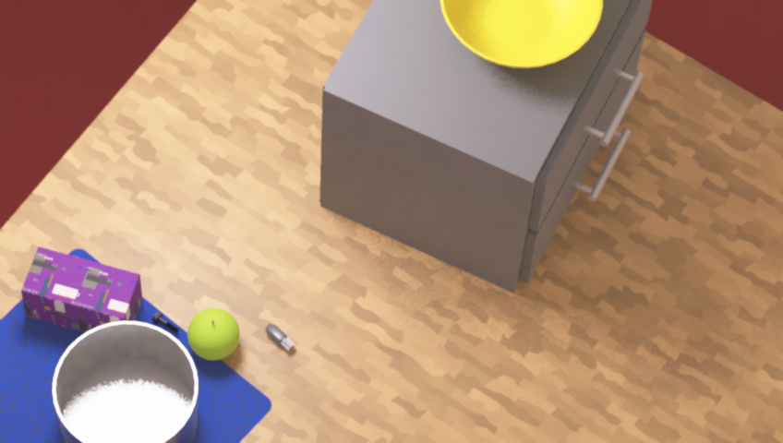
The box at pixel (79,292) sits 3.23 meters from the camera.
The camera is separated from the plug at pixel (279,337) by 3.28 meters.
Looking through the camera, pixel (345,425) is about 3.24 meters away.
